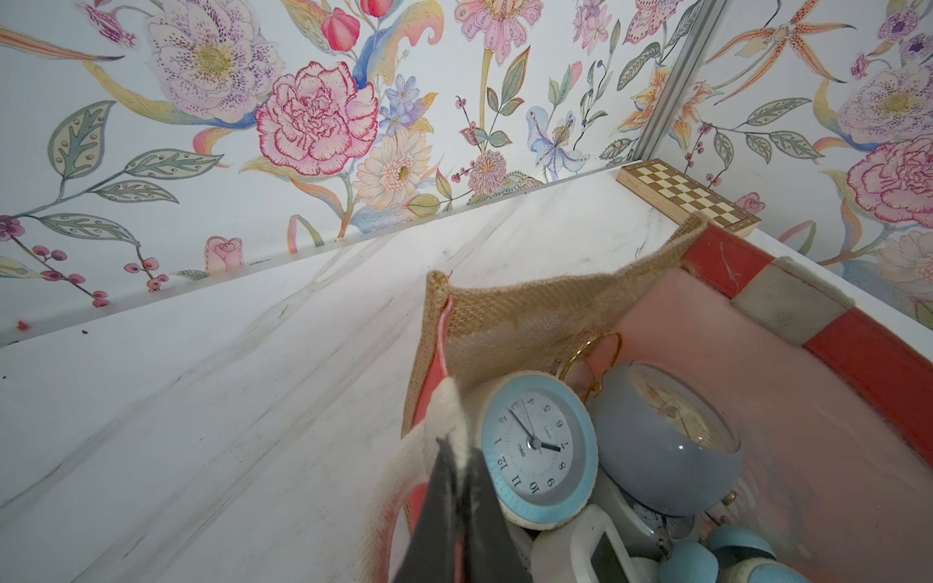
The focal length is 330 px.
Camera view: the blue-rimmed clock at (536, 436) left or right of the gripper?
right
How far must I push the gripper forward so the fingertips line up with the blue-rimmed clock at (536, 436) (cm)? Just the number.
7.5
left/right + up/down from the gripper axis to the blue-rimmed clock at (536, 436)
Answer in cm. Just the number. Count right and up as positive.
(4.5, -7.8)
